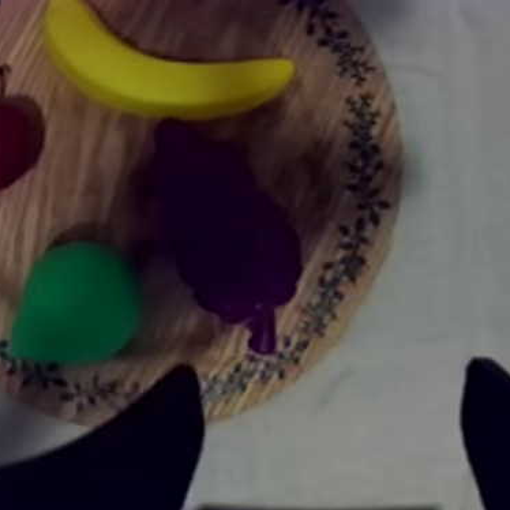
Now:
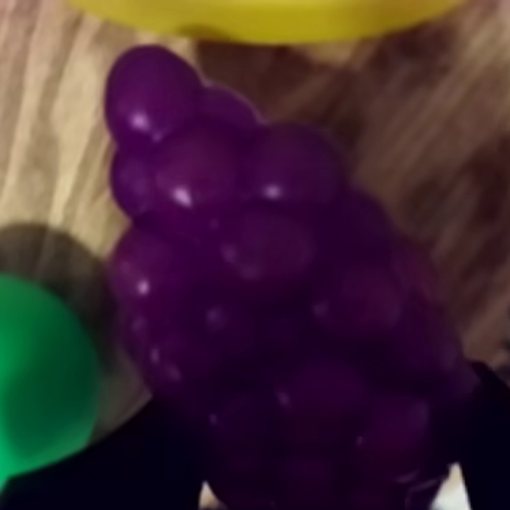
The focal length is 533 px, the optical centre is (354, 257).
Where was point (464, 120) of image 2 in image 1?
[295, 138]
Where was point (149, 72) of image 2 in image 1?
[165, 132]
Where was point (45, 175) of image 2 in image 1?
[96, 195]
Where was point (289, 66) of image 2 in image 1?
[213, 127]
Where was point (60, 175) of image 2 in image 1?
[105, 193]
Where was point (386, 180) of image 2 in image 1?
[264, 172]
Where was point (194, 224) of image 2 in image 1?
[192, 186]
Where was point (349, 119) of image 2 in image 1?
[243, 147]
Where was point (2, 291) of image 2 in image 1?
[90, 245]
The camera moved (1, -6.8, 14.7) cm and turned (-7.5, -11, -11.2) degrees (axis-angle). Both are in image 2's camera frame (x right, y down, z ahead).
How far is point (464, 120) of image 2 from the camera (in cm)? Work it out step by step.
Match in image 1: (295, 138)
Lens distortion: too large to triangulate
Estimated depth ~ 13.0 cm
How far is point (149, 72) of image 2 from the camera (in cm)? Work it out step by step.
Match in image 1: (165, 132)
Lens distortion: too large to triangulate
Estimated depth ~ 9.1 cm
